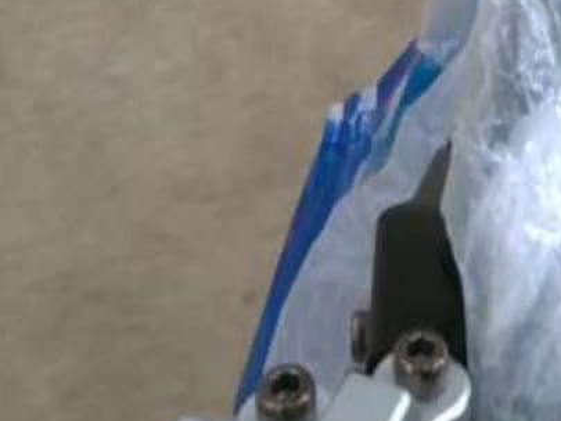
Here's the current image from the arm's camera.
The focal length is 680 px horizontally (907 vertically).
Query: How do the surface at (136,369) and the surface at (525,388) compare, which is closer to the camera? Answer in a sentence.
Result: The nearer one is the surface at (525,388).
Query: Estimate the true distance between the surface at (531,45) and the surface at (187,51). Tell me briefly.
Result: Roughly 36.8 cm.
Query: How far is the surface at (187,51) from me, looking through this camera? Tell me briefly.
Result: About 45.3 cm.
Query: Say the depth of the surface at (525,279). Tell me briefly.
Result: Depth: 9.2 cm.
Query: Work out how far the surface at (40,105) is from the camera's viewpoint. Answer in a sentence.
Result: It's 42.9 cm away.
Query: Say the depth of the surface at (531,45). Tell me briefly.
Result: Estimated at 10.2 cm.
